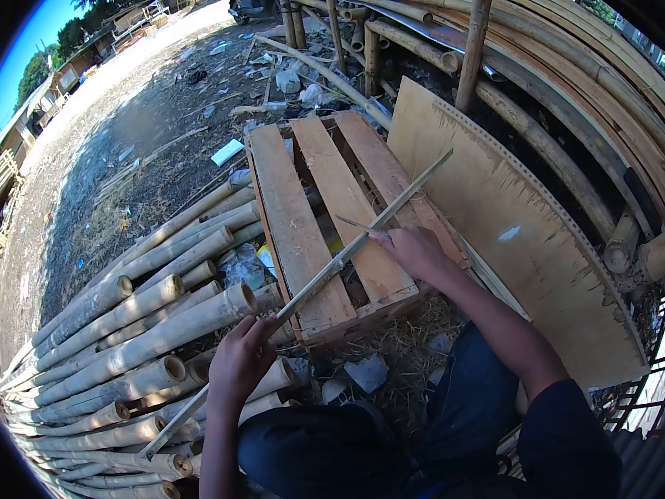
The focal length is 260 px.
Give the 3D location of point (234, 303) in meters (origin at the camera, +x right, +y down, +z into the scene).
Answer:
(-0.226, 0.124, 0.548)

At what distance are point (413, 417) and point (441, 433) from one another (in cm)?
30.5

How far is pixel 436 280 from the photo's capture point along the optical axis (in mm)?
374

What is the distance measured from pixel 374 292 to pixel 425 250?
113 millimetres

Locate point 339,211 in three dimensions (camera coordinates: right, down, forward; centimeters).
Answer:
(1.3, -7.6, 51.3)

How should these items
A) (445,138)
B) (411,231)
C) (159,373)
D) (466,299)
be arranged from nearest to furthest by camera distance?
(466,299) → (411,231) → (159,373) → (445,138)

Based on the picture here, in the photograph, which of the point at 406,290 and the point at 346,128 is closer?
the point at 406,290

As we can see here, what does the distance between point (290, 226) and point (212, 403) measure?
1.116 feet

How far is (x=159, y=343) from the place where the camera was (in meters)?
0.54

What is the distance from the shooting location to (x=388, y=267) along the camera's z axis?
1.481 feet

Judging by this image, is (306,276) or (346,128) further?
(346,128)

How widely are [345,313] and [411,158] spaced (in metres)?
0.71

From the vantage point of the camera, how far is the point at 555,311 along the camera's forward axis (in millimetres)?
496

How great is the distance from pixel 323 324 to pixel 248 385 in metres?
0.16

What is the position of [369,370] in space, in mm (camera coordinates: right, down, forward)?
(99, 346, 663)

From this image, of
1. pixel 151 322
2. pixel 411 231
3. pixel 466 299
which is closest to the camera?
pixel 466 299

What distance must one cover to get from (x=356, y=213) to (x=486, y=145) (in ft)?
1.43

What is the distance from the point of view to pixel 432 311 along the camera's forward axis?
0.73 meters

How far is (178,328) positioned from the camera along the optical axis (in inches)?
21.63

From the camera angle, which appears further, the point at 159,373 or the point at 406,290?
the point at 159,373

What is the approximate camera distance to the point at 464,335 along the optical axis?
405 millimetres

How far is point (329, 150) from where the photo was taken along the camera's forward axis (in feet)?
2.01

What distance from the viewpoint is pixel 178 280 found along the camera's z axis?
0.80 metres
